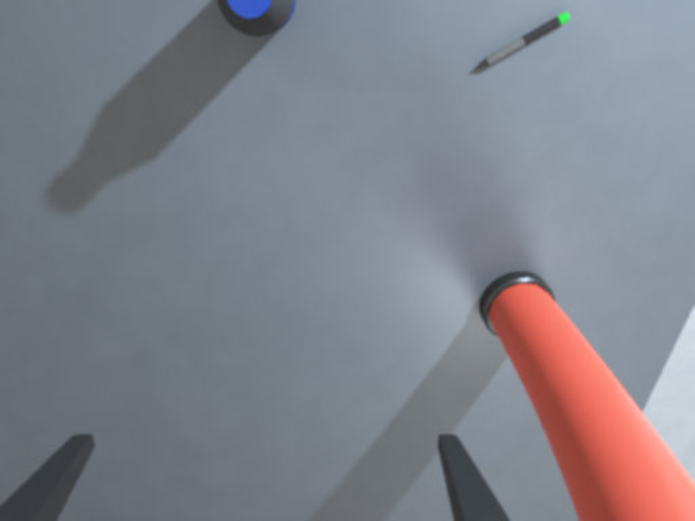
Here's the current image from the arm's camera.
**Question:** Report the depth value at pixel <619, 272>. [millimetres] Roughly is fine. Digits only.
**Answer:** 614

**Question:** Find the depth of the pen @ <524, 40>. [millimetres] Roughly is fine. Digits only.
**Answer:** 477

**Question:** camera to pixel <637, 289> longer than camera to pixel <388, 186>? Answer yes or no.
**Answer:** yes

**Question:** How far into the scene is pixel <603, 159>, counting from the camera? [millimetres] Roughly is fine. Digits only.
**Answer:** 546

